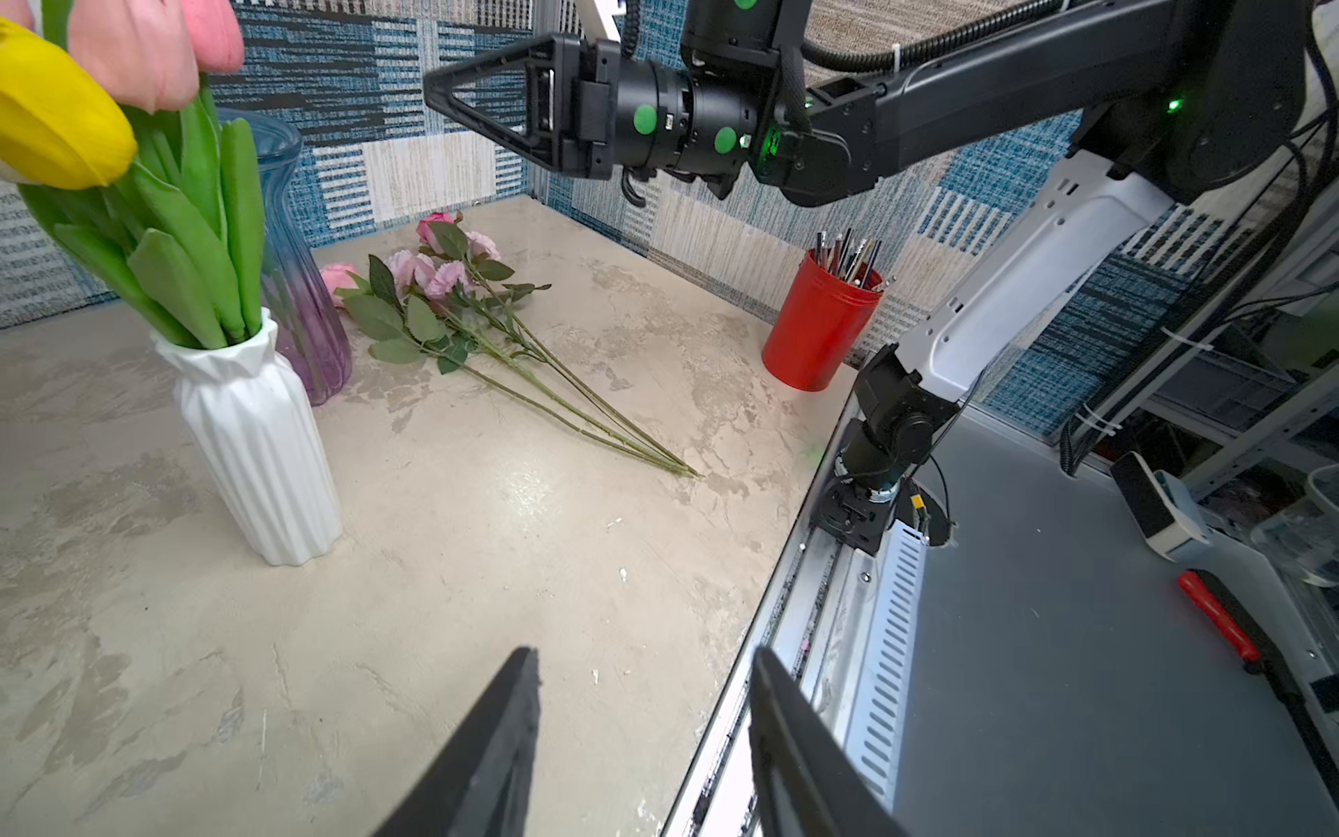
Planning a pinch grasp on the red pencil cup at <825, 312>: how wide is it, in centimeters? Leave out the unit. 10.3
